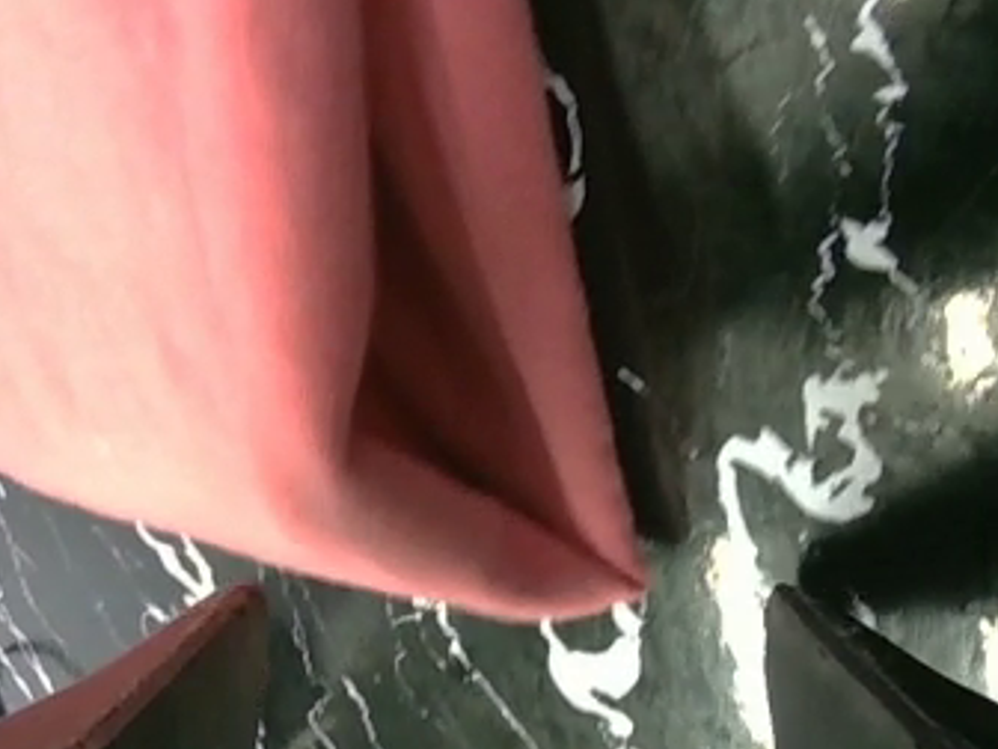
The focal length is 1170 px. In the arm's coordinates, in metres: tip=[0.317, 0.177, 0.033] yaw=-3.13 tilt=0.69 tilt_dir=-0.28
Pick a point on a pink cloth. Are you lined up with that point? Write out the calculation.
Pink cloth: at (87, 78)
Spot straight below the gripper: (585, 545)
Gap right in the image ≈ -0.069 m
Gap up in the image ≈ 0.054 m
Image right, in the arm's axes = (cos(yaw), sin(yaw)) = (cos(-3.13), sin(-3.13)) = (-1.000, -0.012)
Image up, in the arm's axes = (-sin(yaw), cos(yaw)) = (0.012, -1.000)
Move = gap right × image right + gap up × image up = -0.069 × (-1.000, -0.012) + 0.054 × (0.012, -1.000) = (0.070, -0.053) m
Goal = tip + move = (0.317, 0.177) + (0.070, -0.053) = (0.387, 0.124) m
Distance to move = √(0.070² + (-0.053)²) = 0.088 m
Lined up (within 0.02 m)? 0.088 ≥ 0.02, so no
